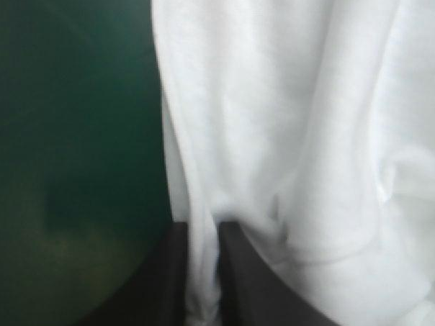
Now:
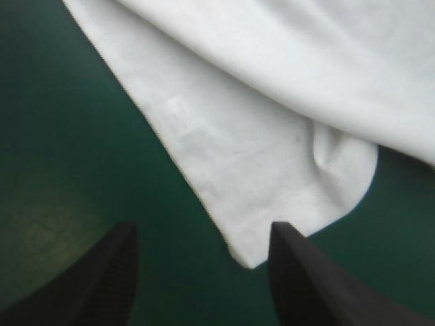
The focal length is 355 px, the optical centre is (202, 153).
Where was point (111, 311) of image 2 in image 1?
on the gripper
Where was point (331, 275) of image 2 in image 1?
on the gripper
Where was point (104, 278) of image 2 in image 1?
on the gripper
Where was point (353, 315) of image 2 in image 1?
on the gripper
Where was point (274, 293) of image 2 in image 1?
on the gripper
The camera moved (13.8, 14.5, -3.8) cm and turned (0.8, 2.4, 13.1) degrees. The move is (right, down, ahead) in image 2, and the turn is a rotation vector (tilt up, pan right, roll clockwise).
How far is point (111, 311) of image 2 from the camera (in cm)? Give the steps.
Match in image 1: it moves with the camera, so can't triangulate
Depth ≈ 9.1 cm
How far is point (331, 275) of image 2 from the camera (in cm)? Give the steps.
Match in image 1: it moves with the camera, so can't triangulate
Depth ≈ 8.3 cm
